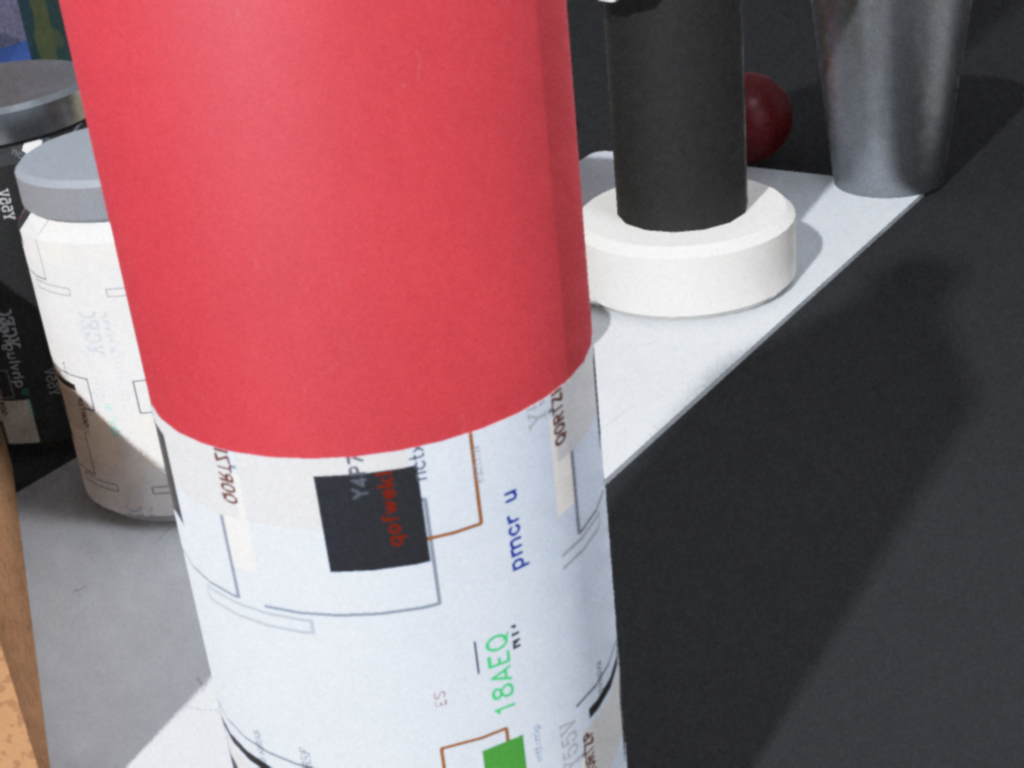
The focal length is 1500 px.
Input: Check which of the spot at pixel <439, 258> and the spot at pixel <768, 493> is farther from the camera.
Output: spot at pixel <768, 493>
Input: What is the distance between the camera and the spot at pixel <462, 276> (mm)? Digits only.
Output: 251
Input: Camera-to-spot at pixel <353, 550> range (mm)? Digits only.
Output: 268
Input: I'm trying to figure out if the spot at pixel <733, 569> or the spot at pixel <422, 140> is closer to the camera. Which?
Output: spot at pixel <422, 140>
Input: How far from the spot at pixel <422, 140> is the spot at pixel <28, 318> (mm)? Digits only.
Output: 382
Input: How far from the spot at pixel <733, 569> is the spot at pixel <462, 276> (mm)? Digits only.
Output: 265
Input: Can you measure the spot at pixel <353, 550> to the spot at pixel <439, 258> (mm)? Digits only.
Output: 56
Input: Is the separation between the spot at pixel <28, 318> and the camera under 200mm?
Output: no
